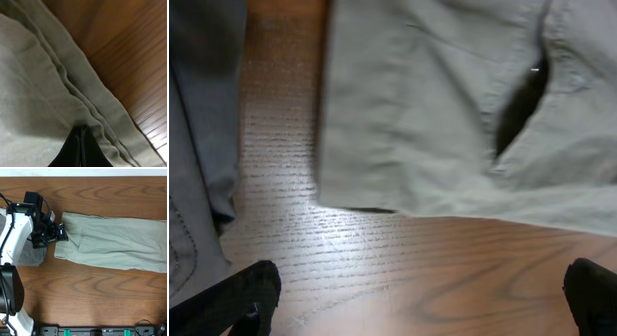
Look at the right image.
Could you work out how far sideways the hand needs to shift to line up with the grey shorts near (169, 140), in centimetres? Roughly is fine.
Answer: left: 10 cm
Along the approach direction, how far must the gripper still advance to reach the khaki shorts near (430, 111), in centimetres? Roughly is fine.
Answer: 12 cm
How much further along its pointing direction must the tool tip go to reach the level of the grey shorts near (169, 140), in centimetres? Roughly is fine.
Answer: 4 cm
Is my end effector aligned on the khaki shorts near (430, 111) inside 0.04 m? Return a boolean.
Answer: true
